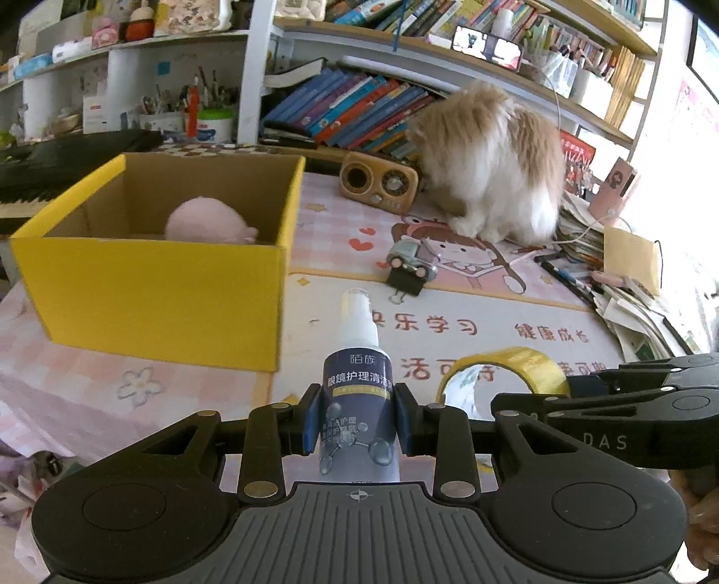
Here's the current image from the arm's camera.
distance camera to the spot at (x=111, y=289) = 19.1 centimeters
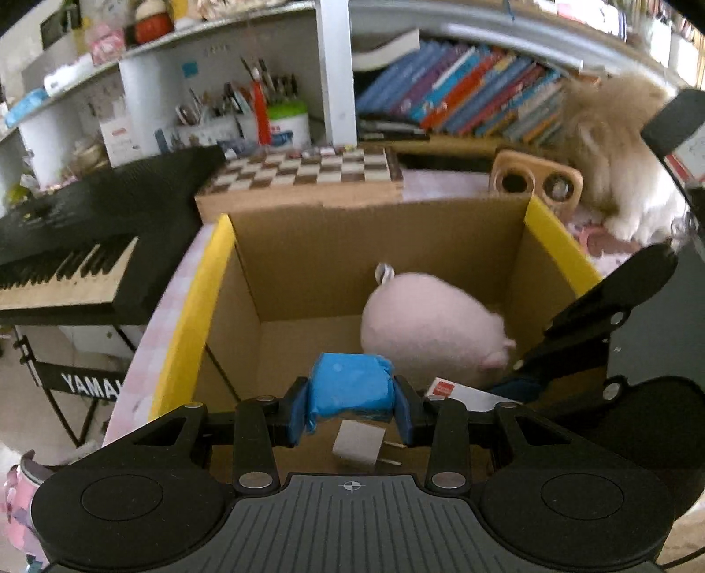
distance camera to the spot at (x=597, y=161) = 33.6 centimeters
